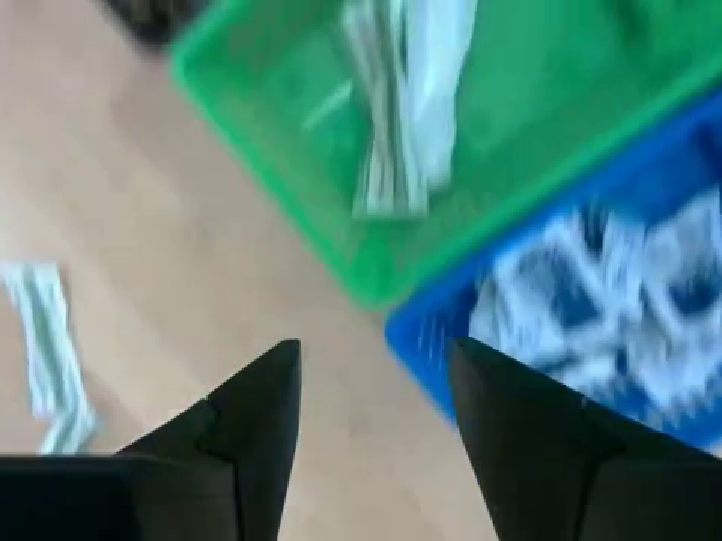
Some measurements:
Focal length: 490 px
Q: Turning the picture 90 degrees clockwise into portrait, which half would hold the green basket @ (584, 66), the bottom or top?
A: Bottom
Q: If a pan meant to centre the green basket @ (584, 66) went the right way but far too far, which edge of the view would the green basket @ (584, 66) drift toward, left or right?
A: Left
